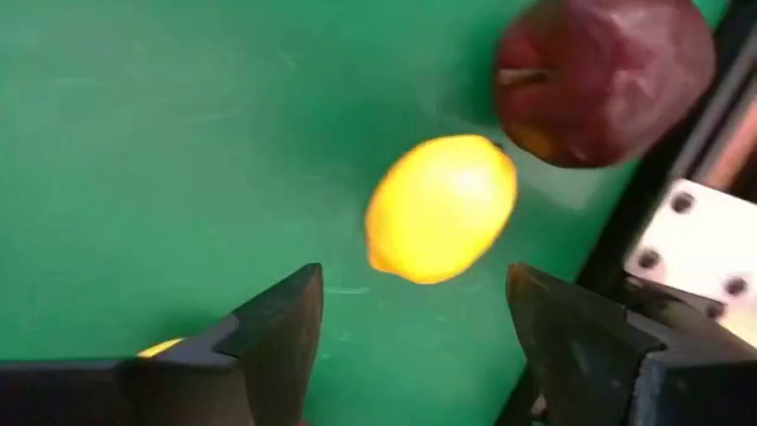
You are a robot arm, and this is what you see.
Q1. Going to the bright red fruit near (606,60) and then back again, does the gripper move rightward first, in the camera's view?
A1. yes

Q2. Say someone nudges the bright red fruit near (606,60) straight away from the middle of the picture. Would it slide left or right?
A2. right

